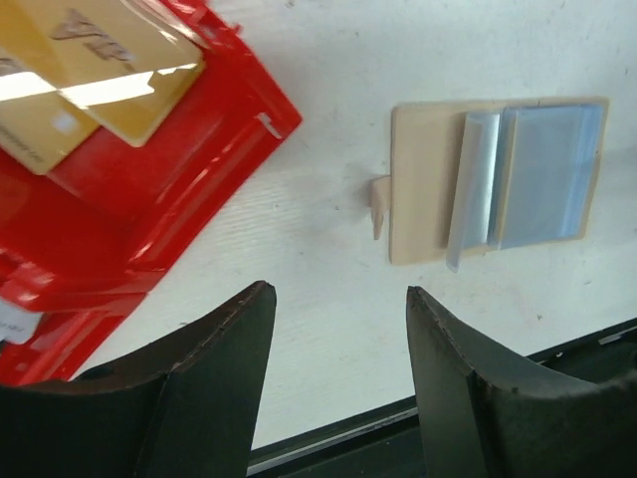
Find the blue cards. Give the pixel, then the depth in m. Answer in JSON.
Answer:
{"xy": [544, 174], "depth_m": 0.291}

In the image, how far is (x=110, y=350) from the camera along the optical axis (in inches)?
10.74

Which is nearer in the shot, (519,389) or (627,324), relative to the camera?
(519,389)

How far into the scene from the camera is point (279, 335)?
0.968 ft

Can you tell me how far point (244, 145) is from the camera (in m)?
0.199

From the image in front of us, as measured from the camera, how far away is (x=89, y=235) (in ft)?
0.691

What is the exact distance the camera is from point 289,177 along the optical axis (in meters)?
0.256

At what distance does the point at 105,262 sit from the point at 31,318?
7.1cm

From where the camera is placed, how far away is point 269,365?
0.303m

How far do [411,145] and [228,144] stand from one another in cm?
11.9

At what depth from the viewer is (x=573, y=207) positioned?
30.8 centimetres

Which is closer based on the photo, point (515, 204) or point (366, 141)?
point (366, 141)

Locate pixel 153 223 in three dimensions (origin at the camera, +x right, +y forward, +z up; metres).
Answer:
(-0.077, 0.209, 0.007)

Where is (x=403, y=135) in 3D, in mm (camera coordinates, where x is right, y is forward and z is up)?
(52, 261, 63)

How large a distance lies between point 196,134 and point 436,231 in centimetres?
16.4

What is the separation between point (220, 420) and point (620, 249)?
0.365m

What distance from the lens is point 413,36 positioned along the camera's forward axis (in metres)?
0.240

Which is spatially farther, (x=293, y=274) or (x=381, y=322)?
(x=381, y=322)
